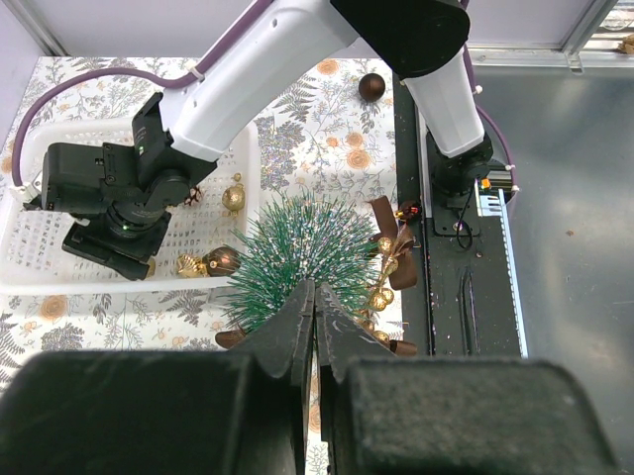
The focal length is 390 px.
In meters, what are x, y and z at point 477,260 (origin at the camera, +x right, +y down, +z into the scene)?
(0.242, 0.030, 0.583)

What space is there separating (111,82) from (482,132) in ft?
2.24

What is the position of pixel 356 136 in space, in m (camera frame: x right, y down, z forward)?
(0.066, -0.185, 0.679)

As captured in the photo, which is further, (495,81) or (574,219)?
(495,81)

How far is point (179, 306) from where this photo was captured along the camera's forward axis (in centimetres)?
57.3

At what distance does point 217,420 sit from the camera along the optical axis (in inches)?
1.21

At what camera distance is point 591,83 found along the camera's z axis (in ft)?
2.32

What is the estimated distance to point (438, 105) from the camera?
0.40 metres

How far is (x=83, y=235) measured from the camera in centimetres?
45.2

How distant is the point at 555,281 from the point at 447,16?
0.46 metres

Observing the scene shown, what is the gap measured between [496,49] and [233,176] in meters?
0.56

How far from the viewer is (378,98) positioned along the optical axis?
69.8cm

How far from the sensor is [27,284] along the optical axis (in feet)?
1.92

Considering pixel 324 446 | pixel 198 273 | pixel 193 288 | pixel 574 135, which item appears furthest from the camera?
pixel 574 135

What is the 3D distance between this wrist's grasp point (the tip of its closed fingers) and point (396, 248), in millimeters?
187

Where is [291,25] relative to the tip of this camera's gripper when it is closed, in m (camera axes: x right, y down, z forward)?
(-0.017, -0.171, 0.120)

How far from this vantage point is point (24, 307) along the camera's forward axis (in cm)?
57.8

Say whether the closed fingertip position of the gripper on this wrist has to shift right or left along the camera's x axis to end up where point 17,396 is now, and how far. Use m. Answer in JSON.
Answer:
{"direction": "left", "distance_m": 0.024}

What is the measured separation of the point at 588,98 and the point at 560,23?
0.15 metres

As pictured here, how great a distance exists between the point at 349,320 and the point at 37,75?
92.4 cm

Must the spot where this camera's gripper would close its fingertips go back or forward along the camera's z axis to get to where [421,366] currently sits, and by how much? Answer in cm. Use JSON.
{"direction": "back", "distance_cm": 11.6}

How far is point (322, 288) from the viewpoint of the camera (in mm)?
134

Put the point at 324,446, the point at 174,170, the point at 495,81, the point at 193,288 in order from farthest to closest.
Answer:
the point at 495,81 → the point at 193,288 → the point at 174,170 → the point at 324,446

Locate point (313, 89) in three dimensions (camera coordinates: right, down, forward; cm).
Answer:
(-0.9, -28.4, 72.1)

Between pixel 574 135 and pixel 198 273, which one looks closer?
pixel 198 273

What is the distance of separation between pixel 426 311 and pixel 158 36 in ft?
2.38

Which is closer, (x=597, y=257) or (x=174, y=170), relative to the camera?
(x=174, y=170)
